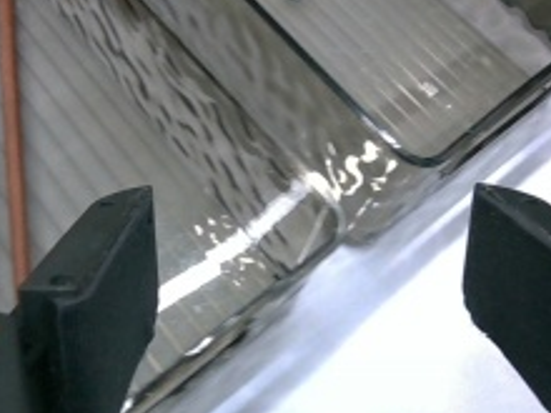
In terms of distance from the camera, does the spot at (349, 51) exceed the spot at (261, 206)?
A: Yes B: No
A
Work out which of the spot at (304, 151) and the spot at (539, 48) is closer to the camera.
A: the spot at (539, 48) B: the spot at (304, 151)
B
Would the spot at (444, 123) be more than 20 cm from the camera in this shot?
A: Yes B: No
A
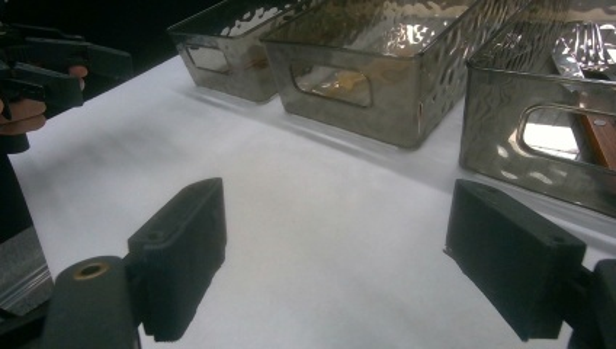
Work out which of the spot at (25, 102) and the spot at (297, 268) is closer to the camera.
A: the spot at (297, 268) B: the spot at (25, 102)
A
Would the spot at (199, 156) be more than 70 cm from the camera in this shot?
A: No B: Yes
A
